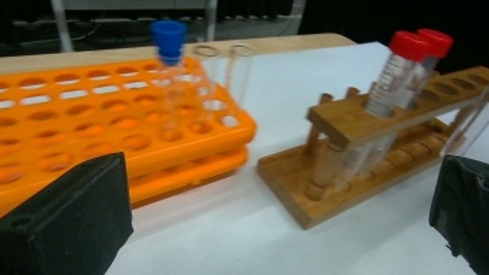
- From end to end, how long is the blue cap seen at <167, 30>? Answer in a sentence.
- Lengthwise, the blue cap seen at <167, 30> comes in at around 2.3 cm.
- Length of the red cap seen at <408, 44>? Answer in a sentence.
- Based on the photo, the length of the red cap seen at <408, 44> is estimated at 2.0 cm.
- Say which is more distant from the camera: the orange rack seen at <38, 121> or the blue cap seen at <167, 30>. Answer in a sentence.
- Of the orange rack seen at <38, 121> and the blue cap seen at <167, 30>, the more remote from the camera is the orange rack.
- What's the actual width across the blue cap seen at <167, 30>? Answer in a sentence.
- The estimated width of the blue cap seen at <167, 30> is 1.4 cm.
